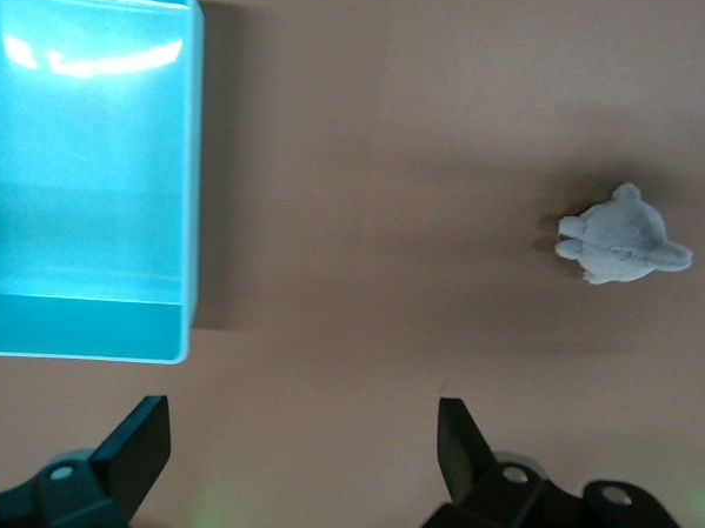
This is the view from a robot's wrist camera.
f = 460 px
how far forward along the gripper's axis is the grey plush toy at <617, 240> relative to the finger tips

Roughly 31.2 cm.

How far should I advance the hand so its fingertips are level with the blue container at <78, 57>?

Roughly 27.0 cm.

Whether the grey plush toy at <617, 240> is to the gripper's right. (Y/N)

Y.

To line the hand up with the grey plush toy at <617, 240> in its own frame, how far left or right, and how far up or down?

Right by 30.6 cm, up by 4.6 cm.

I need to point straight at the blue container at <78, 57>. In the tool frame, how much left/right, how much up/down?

Left by 22.3 cm, up by 21.7 cm.

